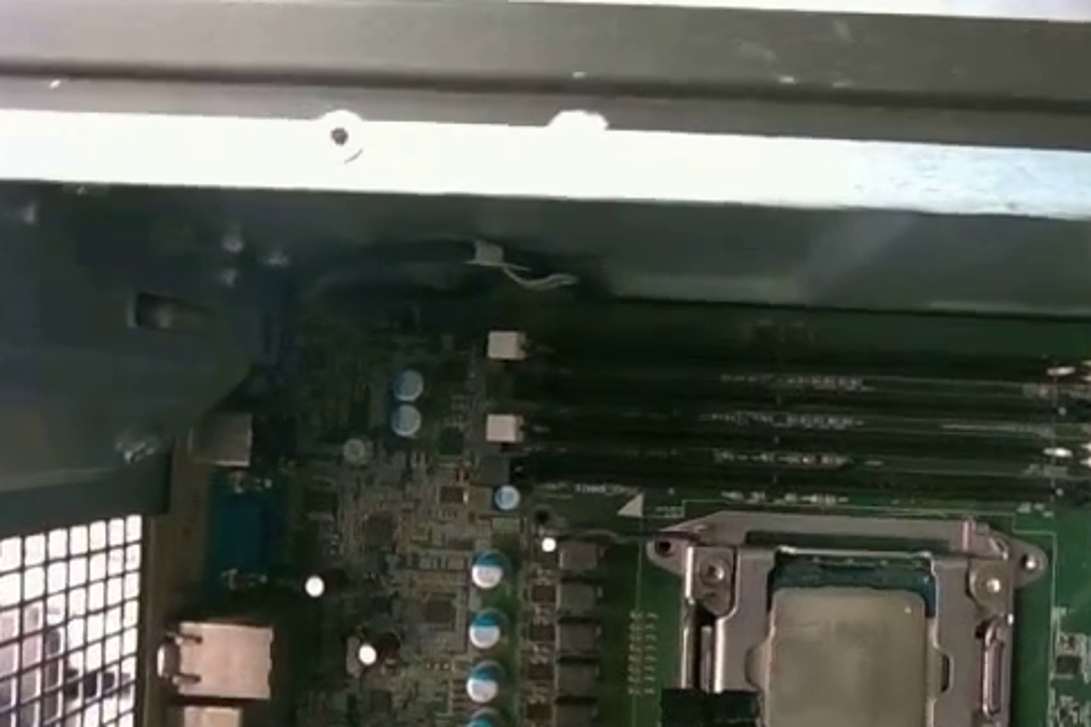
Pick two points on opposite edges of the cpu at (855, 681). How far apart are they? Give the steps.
Real size: about 4.2 cm
Edges: (759, 681), (930, 681)
Size in pixels = 930 - 759 = 171 px
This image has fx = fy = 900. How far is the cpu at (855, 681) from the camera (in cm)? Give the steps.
Distance = focal length * real size / size in pixels = 900 * 4.2 / 171 = 22.1 cm
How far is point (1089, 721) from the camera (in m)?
0.228
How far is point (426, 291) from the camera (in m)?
0.224
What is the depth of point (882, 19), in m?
0.083
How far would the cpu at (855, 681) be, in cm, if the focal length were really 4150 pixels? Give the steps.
Distance = focal length * real size / size in pixels = 4150 * 4.2 / 171 = 101.9 cm
